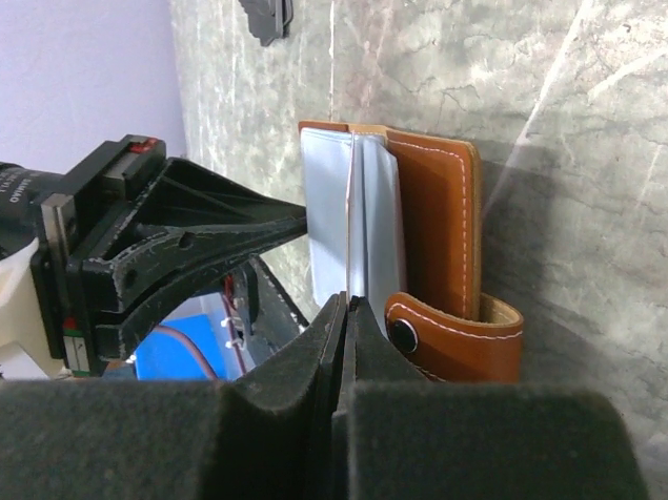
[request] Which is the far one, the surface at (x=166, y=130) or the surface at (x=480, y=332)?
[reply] the surface at (x=166, y=130)
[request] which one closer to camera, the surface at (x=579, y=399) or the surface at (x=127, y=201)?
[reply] the surface at (x=579, y=399)
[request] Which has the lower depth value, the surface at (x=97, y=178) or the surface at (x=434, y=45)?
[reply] the surface at (x=434, y=45)
